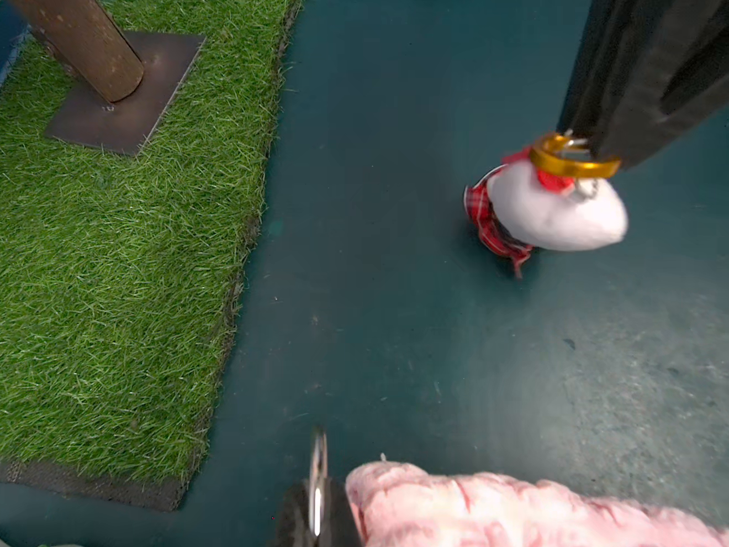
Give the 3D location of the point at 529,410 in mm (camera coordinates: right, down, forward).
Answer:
(87, 69, 211)

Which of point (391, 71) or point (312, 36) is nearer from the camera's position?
point (391, 71)

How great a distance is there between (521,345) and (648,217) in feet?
0.348

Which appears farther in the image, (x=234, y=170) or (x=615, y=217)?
(x=234, y=170)

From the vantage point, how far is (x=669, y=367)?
8.35 inches

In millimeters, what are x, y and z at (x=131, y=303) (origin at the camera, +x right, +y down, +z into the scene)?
(-174, 21, 256)

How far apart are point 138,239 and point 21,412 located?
13.8cm

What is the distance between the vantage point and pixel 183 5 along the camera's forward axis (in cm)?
37.0

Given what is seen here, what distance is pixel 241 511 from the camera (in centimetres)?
20.6

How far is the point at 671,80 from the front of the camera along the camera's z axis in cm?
10.3

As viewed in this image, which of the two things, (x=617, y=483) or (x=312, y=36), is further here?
(x=312, y=36)

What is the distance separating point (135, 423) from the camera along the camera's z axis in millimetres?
222

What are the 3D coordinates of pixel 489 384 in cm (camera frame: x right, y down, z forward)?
(6.8, 5.8, 21.8)

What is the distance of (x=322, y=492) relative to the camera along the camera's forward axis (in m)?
0.084

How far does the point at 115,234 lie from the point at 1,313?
11.1 cm

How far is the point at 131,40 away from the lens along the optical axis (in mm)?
358

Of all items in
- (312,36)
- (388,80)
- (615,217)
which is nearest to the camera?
(615,217)

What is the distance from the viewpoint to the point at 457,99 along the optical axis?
29.1 centimetres

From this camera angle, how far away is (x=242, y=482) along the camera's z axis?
211mm

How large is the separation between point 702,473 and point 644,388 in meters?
0.039

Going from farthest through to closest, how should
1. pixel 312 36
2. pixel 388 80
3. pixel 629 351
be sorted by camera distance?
1. pixel 312 36
2. pixel 388 80
3. pixel 629 351

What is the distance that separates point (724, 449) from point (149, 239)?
36.1cm

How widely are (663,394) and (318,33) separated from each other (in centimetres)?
35.4
